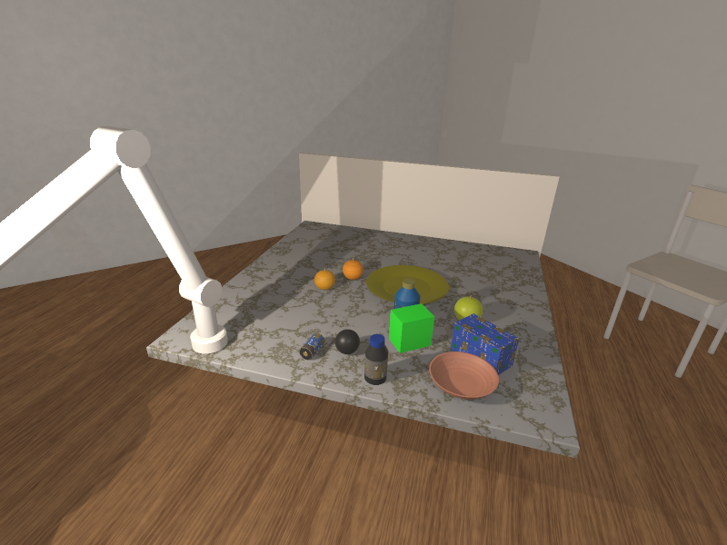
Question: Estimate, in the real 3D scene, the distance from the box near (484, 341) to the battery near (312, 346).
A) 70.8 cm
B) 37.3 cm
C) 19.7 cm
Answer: B)

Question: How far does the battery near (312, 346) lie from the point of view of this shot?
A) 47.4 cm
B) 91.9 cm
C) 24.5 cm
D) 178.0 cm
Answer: B)

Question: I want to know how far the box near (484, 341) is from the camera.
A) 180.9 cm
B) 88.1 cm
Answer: B)

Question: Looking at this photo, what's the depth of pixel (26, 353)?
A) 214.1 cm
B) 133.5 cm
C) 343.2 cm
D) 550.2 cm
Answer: A)

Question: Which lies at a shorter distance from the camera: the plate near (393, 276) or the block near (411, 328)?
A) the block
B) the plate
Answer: A)

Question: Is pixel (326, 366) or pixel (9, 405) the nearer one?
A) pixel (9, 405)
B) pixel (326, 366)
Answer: B)

